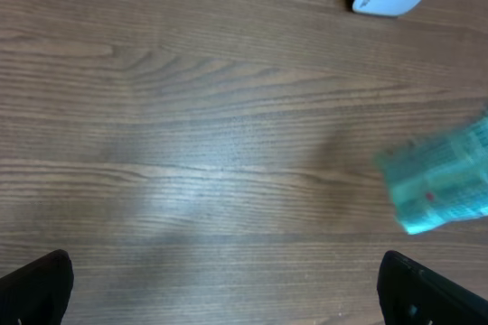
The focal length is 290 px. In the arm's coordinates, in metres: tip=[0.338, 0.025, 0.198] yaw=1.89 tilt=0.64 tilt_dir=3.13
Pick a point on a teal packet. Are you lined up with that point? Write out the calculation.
Teal packet: pixel (445, 171)
Where the gripper would land, going straight down: (170, 226)
Error right in the picture ≈ 0.192 m
Error up in the picture ≈ 0.047 m
Picture right, in the arm's axes = (cos(yaw), sin(yaw)) = (cos(1.89), sin(1.89)) = (-0.314, 0.949)
Picture up, in the arm's axes = (-sin(yaw), cos(yaw)) = (-0.949, -0.314)
Move = error right × picture right + error up × picture up = 0.192 × (-0.314, 0.949) + 0.047 × (-0.949, -0.314) = (-0.105, 0.167) m
New position = tip + move = (0.338, 0.025) + (-0.105, 0.167) = (0.233, 0.192) m
Distance to move = √((-0.105)² + 0.167²) = 0.197 m
Lined up (within 0.02 m)? 0.197 ≥ 0.02, so no
